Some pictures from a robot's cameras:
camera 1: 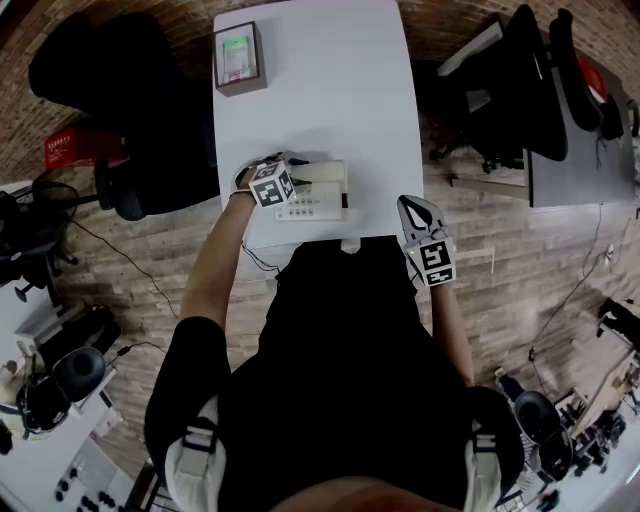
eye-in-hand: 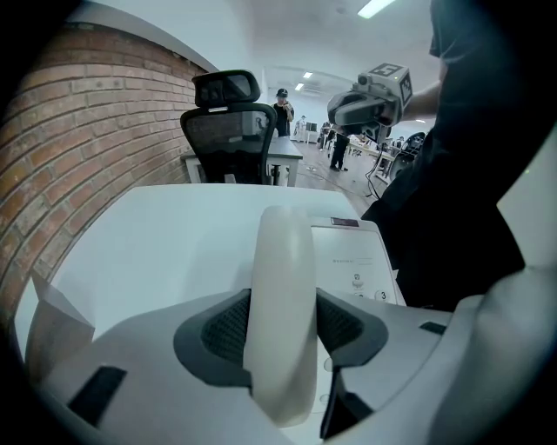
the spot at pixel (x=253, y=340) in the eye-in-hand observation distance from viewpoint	8 cm.
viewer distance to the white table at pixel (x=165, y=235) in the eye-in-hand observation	21 cm.
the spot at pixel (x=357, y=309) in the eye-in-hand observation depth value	6 cm.
